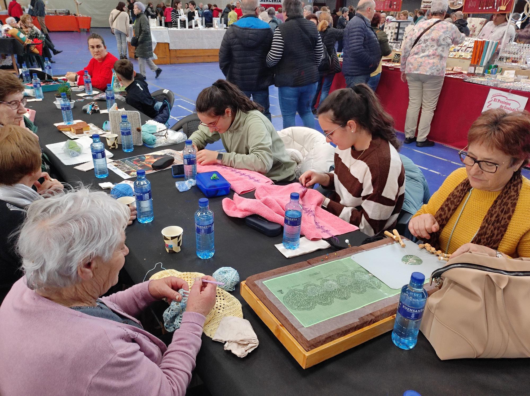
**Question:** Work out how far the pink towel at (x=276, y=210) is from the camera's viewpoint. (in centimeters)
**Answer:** around 185.8 cm

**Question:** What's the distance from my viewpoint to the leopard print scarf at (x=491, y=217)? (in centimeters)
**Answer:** around 162.2 cm

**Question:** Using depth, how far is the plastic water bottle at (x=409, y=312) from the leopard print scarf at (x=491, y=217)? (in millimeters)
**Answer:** around 604 mm

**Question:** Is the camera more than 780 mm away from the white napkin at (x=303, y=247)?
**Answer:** yes

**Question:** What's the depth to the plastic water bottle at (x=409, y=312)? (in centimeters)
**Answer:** around 124.2 cm

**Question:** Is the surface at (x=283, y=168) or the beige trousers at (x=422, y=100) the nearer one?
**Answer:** the surface at (x=283, y=168)

